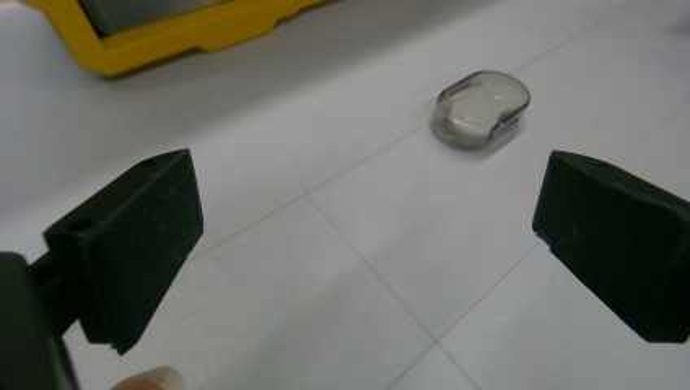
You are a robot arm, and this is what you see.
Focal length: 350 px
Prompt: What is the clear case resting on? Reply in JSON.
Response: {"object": "clear case", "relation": "on", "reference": "white lined surface"}

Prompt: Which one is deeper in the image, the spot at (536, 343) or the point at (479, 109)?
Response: the point at (479, 109)

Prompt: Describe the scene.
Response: Two dark gripper jaws are held open above a white surface marked with thin lines. A small, clear, rounded case with something whitish inside lies beyond them, and part of a yellow-framed object shows at the top left. A fingertip is just visible at the bottom edge.

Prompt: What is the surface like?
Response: It is a flat white surface with thin, straight grey lines across it.

